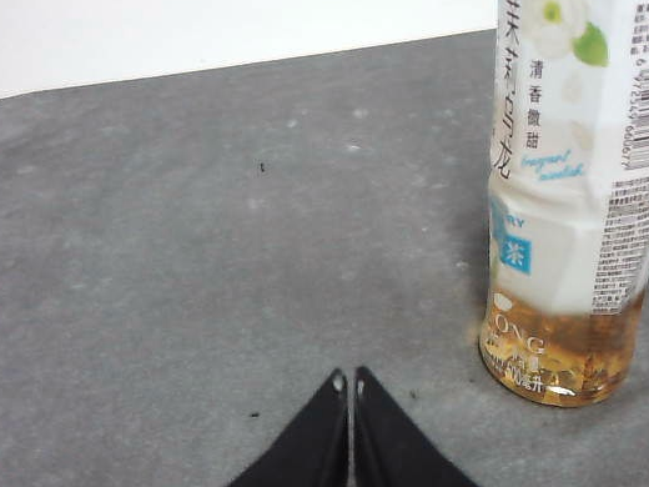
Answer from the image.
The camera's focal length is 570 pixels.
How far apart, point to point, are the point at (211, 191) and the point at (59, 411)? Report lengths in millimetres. 204 mm
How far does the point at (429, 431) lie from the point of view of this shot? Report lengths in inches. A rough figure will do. 10 in
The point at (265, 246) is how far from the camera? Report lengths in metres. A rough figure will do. 0.37 m
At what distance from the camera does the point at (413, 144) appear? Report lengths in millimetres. 470 mm
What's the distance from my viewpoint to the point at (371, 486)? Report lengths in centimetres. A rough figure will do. 10 cm
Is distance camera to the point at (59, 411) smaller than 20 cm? no
